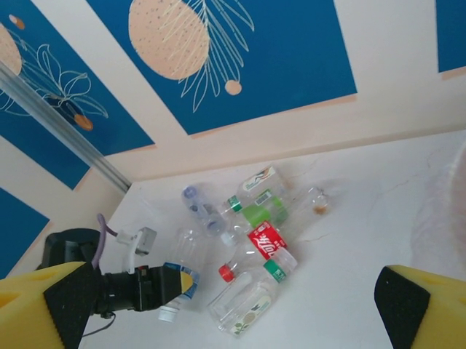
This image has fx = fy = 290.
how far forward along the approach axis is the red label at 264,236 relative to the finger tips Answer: 33.0 centimetres forward.
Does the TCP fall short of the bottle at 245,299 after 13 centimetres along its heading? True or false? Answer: true
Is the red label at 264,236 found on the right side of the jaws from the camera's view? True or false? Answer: true
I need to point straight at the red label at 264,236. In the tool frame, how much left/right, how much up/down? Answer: You'd move 5.3 centimetres to the right and 25.0 centimetres down.
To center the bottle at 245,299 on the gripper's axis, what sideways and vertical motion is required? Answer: The sideways and vertical offset from the gripper's axis to the bottle at 245,299 is 1.7 centimetres to the right and 30.0 centimetres down.
